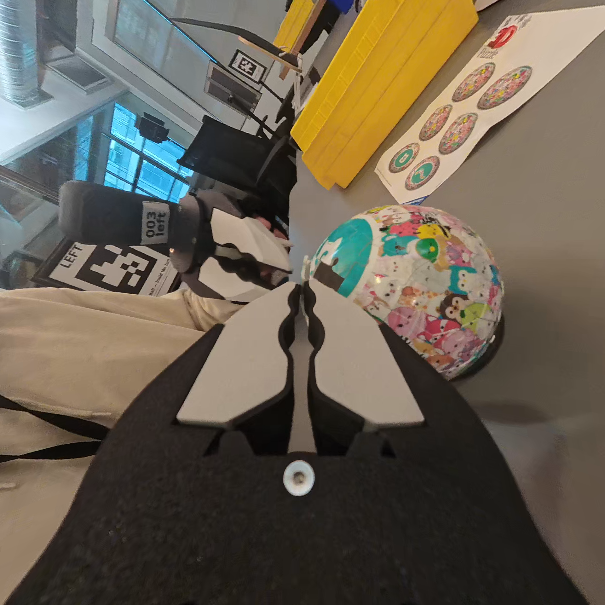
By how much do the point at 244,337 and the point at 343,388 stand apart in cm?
3.8

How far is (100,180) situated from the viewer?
4123 mm

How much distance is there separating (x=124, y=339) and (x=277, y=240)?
1.103 ft

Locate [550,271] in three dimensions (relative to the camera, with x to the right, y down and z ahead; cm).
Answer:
(16.9, -2.1, 17.4)

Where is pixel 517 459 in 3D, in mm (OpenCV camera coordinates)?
(128, 93, 151)

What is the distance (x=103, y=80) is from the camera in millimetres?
3647

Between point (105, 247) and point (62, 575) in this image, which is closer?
point (62, 575)

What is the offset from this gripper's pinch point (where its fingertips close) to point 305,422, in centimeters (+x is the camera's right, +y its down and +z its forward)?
(0.4, 15.9, 17.2)

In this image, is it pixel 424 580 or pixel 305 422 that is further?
pixel 305 422

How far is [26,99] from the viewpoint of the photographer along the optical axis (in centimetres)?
268.6

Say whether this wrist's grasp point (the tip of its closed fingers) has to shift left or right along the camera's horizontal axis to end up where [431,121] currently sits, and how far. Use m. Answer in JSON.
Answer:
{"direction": "right", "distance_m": 0.173}

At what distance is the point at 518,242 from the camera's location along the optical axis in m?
0.196

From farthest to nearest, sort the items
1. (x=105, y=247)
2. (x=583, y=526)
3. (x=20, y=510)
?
1. (x=105, y=247)
2. (x=20, y=510)
3. (x=583, y=526)

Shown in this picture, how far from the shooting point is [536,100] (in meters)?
0.230

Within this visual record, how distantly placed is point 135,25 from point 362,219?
5.880 metres

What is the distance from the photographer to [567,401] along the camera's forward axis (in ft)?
0.473

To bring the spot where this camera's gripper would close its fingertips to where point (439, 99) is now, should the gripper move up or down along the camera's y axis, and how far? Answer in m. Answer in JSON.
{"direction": "up", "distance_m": 0.266}

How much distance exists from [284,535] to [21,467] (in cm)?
38.5

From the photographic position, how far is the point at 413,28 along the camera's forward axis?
12.98 inches

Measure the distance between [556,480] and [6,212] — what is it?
186.04 inches

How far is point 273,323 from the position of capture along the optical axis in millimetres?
95

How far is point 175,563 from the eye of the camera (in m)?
0.039

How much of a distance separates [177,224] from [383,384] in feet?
0.801

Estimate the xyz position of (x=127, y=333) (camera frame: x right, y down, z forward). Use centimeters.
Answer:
(-27.2, 4.8, 39.5)

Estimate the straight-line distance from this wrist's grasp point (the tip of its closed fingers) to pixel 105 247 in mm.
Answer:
844

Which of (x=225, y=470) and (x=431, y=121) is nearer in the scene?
(x=225, y=470)

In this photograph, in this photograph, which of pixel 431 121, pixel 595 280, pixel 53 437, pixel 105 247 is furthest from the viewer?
pixel 105 247
